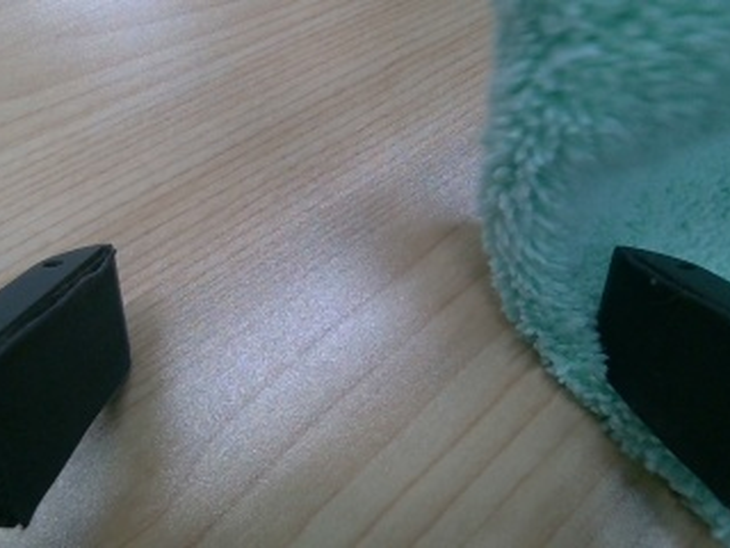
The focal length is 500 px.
1. how far apart the cloth at (667, 138) and point (630, 160)
approx 1.0 cm
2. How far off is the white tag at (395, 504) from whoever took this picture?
There isn't a white tag in this view.
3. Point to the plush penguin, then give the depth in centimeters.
This photo doesn't show any plush penguin.
4. Where along the depth axis is point (215, 142), counting from the camera?
11.4 cm from the camera.
